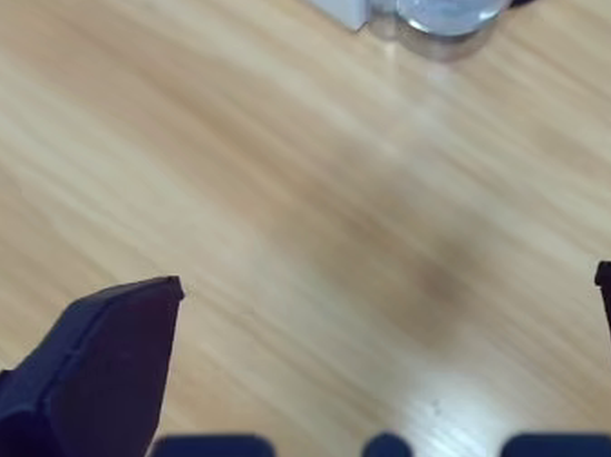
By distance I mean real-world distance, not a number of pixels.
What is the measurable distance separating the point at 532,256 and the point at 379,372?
11.0cm

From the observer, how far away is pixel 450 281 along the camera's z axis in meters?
0.299

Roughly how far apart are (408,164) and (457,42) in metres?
0.072

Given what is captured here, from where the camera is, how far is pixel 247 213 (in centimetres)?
32.6

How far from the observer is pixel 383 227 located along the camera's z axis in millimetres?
312

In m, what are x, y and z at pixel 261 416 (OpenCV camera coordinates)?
(-0.025, 0.105, 0.297)

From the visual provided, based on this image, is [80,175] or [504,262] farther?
[80,175]

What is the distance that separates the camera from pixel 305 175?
0.327m

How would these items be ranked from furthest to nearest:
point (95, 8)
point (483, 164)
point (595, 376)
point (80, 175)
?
point (95, 8)
point (80, 175)
point (483, 164)
point (595, 376)

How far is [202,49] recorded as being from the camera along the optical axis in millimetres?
355

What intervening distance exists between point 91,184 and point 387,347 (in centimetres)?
19.8

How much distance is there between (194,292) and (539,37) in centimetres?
25.3

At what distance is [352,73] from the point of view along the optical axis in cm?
33.7

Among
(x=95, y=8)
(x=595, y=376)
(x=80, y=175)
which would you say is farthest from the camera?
(x=95, y=8)

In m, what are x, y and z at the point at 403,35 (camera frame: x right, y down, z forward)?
(0.058, -0.111, 0.327)

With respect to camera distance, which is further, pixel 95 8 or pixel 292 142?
pixel 95 8

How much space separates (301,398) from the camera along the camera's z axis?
29.6 centimetres

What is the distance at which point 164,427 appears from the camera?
0.304 meters

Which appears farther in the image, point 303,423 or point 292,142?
point 292,142

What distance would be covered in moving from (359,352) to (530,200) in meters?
0.132

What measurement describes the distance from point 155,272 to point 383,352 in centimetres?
13.9

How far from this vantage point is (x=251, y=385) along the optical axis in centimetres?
30.2

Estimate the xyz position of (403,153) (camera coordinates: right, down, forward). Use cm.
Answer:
(5.8, -4.4, 32.1)
